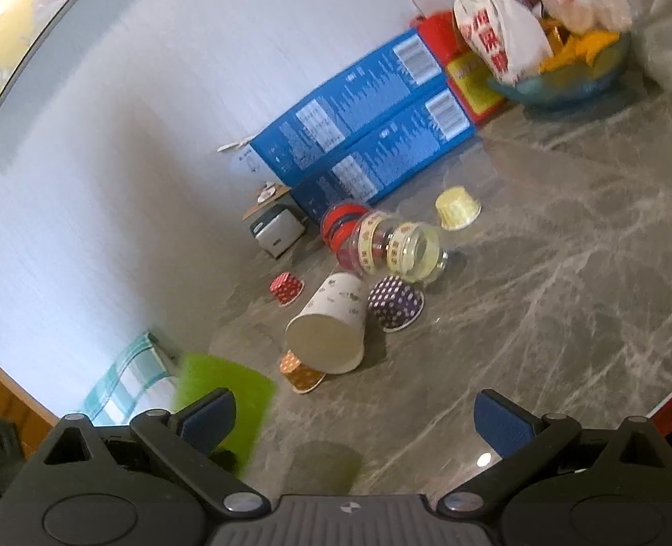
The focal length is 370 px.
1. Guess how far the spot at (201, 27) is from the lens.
0.654 meters.
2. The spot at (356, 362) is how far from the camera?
0.326 meters.
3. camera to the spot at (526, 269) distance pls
0.275 meters.
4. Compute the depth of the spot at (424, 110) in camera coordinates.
0.538 meters.
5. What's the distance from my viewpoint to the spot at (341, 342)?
0.318 meters.
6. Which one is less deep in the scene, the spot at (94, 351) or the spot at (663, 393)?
The spot at (663, 393).
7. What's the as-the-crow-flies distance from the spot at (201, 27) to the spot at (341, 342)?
0.752 meters.
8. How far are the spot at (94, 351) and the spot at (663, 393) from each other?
1.212 meters.
